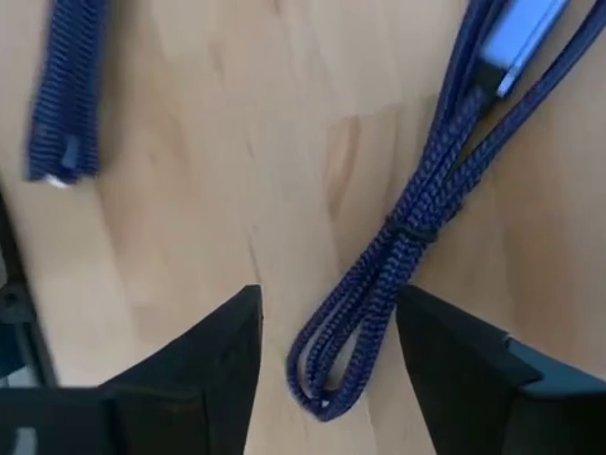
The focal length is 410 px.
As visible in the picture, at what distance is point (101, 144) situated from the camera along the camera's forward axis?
15.4 centimetres

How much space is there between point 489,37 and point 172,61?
0.317ft

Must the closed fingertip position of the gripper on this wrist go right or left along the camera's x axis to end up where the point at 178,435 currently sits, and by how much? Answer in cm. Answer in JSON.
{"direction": "left", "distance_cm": 2.3}

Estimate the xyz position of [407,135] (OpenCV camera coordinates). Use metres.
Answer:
(0.029, -0.025, 0.113)

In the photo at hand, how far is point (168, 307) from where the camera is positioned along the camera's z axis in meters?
0.157

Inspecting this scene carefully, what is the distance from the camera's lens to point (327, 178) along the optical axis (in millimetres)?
124

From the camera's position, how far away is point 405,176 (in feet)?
0.380

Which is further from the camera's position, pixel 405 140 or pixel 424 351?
pixel 405 140

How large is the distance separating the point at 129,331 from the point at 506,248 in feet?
0.473

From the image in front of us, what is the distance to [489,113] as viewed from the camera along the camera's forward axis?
104mm

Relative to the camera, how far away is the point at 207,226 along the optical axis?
14.3cm

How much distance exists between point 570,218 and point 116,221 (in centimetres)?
15.0

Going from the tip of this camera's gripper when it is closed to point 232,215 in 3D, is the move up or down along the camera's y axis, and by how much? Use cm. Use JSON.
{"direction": "up", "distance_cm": 2.3}

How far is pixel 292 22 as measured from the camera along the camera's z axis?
0.390 feet

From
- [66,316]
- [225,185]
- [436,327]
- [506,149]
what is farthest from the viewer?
[66,316]

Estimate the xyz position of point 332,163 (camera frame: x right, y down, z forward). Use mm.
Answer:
(9, -19, 123)

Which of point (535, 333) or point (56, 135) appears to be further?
point (56, 135)

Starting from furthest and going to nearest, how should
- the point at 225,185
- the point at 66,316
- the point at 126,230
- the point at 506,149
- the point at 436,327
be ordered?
the point at 66,316 > the point at 126,230 > the point at 225,185 > the point at 506,149 > the point at 436,327

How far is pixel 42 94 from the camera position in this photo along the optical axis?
140mm

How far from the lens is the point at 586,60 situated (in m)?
0.096

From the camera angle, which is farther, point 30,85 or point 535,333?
point 30,85

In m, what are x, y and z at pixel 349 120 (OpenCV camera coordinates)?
(0.013, -0.031, 0.118)

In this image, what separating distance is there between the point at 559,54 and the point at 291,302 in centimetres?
10.0

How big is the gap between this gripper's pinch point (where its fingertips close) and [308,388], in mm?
43

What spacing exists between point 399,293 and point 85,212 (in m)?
0.129

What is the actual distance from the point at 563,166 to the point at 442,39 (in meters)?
0.044

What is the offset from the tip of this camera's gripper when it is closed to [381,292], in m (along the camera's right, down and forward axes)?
(0.014, -0.001, 0.006)
